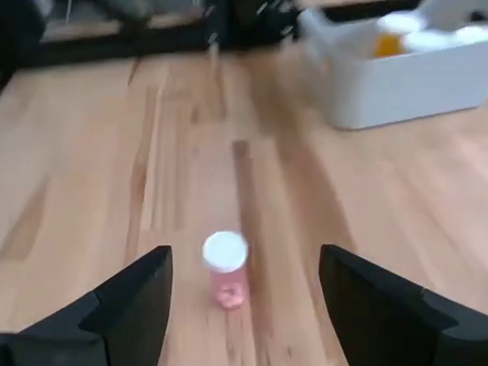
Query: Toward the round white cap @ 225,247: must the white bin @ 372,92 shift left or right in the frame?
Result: left
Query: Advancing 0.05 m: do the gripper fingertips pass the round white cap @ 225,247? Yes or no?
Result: No
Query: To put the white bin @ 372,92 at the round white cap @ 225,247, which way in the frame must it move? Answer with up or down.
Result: down
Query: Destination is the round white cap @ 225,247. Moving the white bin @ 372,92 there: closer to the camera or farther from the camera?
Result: closer
